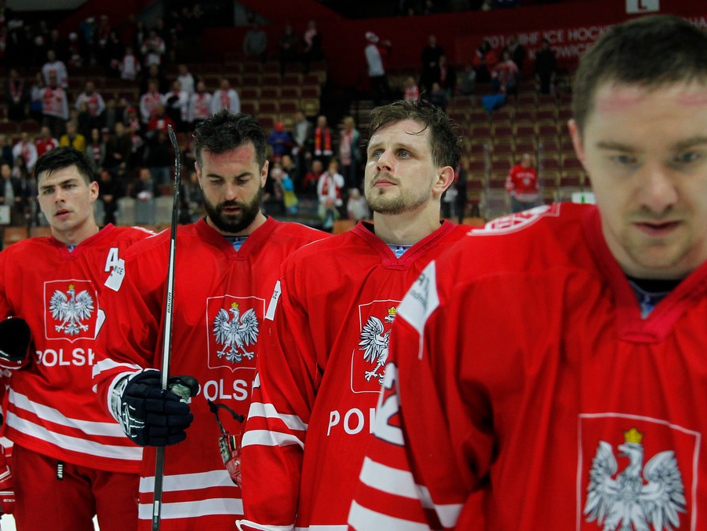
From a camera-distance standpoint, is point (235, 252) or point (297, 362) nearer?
point (297, 362)

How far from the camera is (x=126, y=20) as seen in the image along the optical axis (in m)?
19.4

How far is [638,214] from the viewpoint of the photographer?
121 centimetres

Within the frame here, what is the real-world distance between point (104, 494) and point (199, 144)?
129cm

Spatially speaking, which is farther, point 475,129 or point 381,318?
point 475,129

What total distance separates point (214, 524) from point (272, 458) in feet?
2.98

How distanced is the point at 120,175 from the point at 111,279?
9.92 meters

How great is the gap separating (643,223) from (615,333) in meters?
0.15

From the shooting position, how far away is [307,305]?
92.1 inches

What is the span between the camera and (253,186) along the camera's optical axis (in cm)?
312

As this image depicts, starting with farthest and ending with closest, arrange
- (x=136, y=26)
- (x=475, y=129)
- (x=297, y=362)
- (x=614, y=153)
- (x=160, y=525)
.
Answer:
(x=136, y=26)
(x=475, y=129)
(x=160, y=525)
(x=297, y=362)
(x=614, y=153)

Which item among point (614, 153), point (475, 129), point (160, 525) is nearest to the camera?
point (614, 153)

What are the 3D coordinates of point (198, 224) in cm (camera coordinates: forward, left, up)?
(317, 52, 14)

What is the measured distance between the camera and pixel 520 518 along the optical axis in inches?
49.9

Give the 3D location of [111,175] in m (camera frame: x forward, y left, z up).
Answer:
(12.64, 3.27, 1.22)

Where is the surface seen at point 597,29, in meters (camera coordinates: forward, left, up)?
(17.17, -4.37, 4.23)

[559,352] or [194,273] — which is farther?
[194,273]

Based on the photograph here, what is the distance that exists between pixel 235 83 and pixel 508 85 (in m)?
4.99

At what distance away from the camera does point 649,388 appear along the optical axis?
47.3 inches

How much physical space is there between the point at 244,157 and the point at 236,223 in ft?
0.72

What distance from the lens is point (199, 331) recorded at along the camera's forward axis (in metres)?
2.99

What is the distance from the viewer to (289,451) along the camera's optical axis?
223cm

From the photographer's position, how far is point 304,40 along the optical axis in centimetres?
1793
